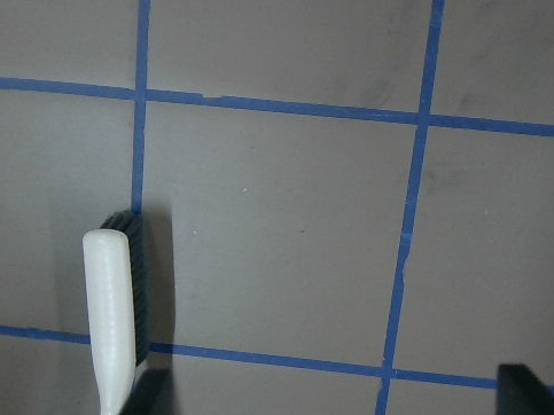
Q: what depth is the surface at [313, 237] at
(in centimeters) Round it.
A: 48 cm
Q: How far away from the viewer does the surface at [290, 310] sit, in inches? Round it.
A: 19 in
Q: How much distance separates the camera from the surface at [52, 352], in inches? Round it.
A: 21 in
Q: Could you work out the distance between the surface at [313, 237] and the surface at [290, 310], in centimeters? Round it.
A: 7 cm
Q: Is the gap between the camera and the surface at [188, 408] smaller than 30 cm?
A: No
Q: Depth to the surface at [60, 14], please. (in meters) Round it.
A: 0.45 m
